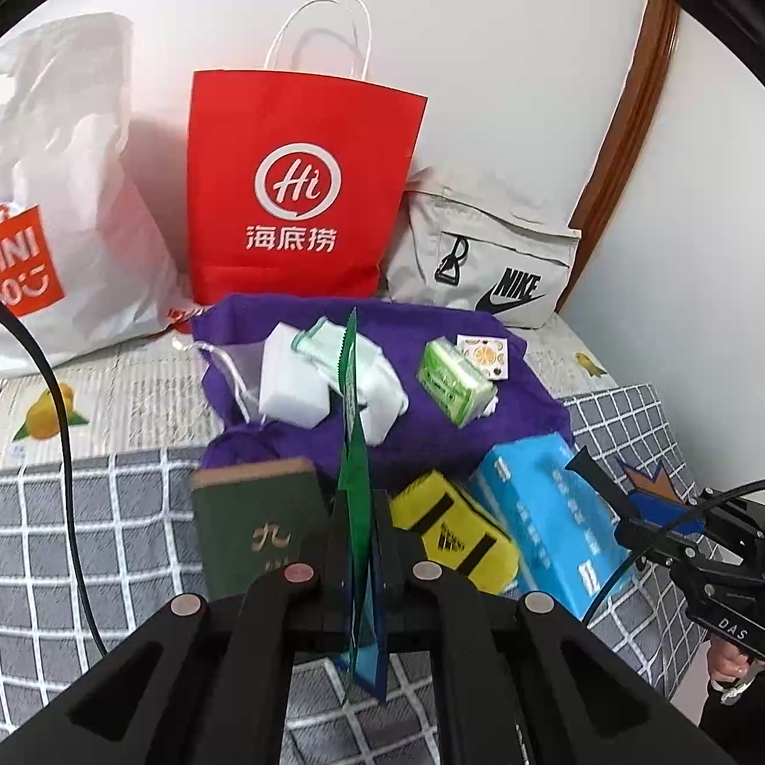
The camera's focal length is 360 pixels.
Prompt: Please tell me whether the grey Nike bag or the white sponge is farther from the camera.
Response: the grey Nike bag

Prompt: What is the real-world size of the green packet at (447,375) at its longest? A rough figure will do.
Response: 82 millimeters

